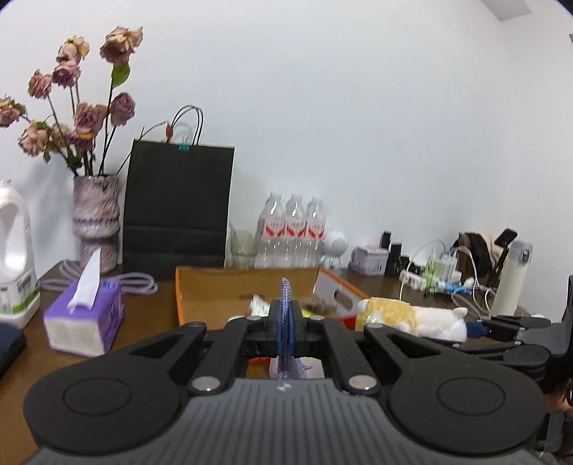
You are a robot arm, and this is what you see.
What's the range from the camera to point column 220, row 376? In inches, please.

About 2.4 in from the camera.

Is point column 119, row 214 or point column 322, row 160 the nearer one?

Point column 119, row 214 is the nearer one.

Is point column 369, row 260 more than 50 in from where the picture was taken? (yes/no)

No

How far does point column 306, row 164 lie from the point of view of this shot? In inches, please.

The camera is 30.5 in from point column 306, row 164.

